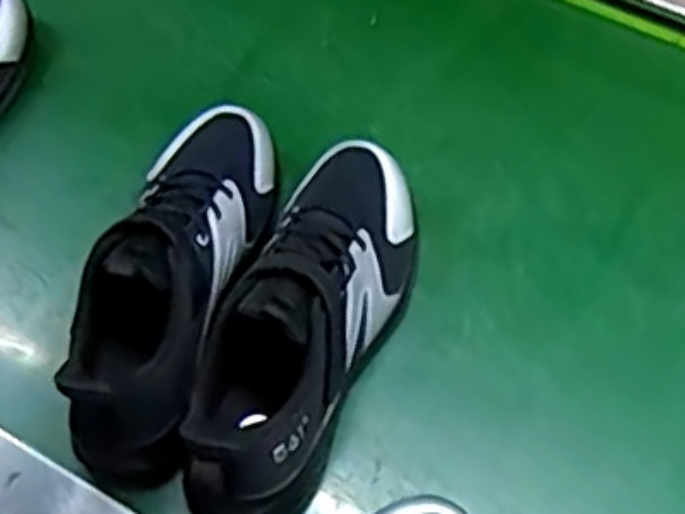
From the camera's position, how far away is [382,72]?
2.798 ft

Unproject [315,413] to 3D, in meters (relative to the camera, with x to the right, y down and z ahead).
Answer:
(-0.016, 0.097, 0.612)

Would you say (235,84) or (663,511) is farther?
(235,84)

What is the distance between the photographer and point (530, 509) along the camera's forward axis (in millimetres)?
656

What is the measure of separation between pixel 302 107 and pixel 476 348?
0.263 metres

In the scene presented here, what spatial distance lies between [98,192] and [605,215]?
0.395 metres

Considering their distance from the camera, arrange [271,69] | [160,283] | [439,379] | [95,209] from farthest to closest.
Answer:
[271,69]
[95,209]
[439,379]
[160,283]

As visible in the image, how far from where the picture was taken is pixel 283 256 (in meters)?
0.628

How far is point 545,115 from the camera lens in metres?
0.817

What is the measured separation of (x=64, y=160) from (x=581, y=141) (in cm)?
41.5

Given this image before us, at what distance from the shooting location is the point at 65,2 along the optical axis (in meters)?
0.887

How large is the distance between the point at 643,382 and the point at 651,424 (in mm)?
30

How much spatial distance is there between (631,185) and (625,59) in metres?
0.137

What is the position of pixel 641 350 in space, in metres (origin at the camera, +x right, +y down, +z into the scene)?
(0.210, 0.066, 0.700)

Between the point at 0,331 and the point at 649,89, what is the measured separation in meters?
0.553

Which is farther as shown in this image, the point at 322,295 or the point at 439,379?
the point at 439,379

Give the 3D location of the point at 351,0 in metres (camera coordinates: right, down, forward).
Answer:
(0.008, -0.227, 0.889)

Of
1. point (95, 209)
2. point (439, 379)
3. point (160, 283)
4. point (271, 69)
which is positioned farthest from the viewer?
point (271, 69)

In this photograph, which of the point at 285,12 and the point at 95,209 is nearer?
the point at 95,209

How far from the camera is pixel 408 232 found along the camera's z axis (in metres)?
0.721

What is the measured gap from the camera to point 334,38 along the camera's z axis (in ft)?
2.859

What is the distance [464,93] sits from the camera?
2.735ft

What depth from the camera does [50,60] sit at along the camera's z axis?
84.8 cm
